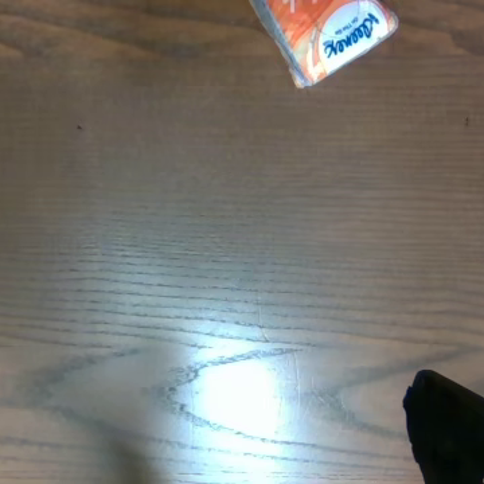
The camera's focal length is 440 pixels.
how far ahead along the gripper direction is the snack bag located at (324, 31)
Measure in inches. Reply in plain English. For the fingertips to be even with the snack bag, the arm must advance 6.5 inches.
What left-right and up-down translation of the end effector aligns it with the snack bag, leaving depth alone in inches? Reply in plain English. The gripper is lined up with the snack bag once it moves 2.6 inches to the right and 2.8 inches up.
